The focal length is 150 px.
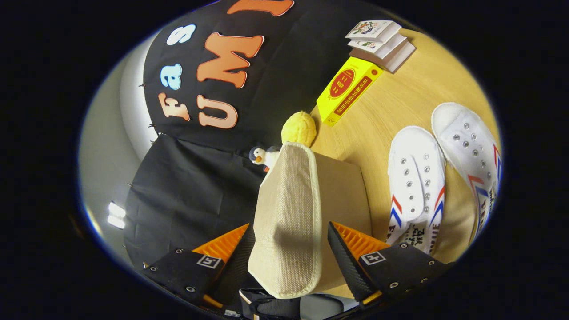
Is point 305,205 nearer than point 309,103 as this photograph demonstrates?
Yes

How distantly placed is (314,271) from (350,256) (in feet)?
0.238

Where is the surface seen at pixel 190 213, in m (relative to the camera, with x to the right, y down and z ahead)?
(-0.773, 0.422, 0.893)

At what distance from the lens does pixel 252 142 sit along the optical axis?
1.110m

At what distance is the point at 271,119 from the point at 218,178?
0.722 metres

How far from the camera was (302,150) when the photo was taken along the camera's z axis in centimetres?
23.4

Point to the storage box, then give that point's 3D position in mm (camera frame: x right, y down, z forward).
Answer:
(342,195), at (83, 53, 215)

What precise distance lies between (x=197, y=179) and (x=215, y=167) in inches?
8.16

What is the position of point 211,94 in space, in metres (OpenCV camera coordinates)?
(-0.485, -0.506, 0.710)

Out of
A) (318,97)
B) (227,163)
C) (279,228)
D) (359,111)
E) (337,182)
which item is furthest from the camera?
(227,163)

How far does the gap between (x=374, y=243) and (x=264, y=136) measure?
103.5cm

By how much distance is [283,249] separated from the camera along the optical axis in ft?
0.447

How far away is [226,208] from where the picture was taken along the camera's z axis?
1.044m

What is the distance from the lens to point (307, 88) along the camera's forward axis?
0.656 meters

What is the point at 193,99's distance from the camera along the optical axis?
731mm

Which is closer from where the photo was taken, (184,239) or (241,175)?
(184,239)

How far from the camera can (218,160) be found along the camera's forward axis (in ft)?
3.883

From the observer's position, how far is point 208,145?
120.0 centimetres
